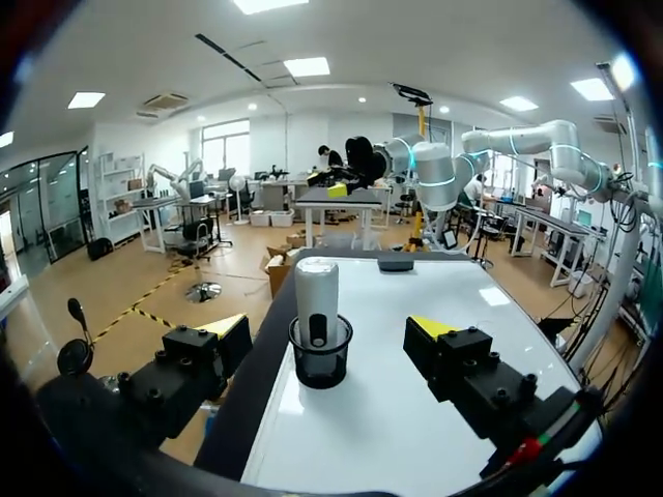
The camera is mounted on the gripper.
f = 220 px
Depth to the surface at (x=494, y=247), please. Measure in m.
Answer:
2.947 metres.
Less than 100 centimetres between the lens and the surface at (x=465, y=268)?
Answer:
Yes.
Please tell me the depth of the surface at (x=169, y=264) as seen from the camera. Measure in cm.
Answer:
229.2 centimetres.
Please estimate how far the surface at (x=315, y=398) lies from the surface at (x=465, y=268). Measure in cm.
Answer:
64.4 centimetres.
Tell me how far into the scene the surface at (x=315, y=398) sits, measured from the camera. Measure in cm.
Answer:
25.7 centimetres.
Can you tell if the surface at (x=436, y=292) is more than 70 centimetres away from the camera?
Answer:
No.
